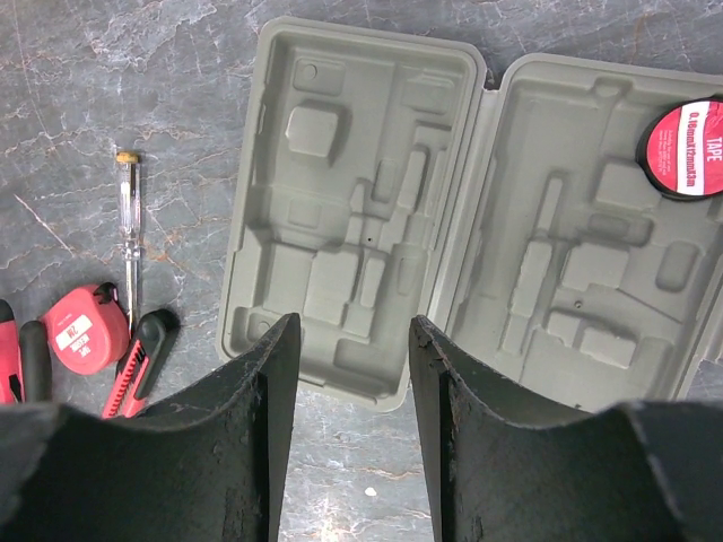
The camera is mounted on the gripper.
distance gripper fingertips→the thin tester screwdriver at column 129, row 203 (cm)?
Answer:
22 centimetres
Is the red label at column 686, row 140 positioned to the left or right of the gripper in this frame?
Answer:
Right
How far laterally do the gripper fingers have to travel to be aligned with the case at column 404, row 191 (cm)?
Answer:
Right by 3 centimetres
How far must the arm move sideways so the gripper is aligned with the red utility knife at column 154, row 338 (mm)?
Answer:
Left by 137 millimetres
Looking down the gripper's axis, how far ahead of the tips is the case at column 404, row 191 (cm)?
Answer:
10 centimetres
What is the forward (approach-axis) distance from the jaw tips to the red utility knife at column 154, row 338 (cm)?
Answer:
8 centimetres
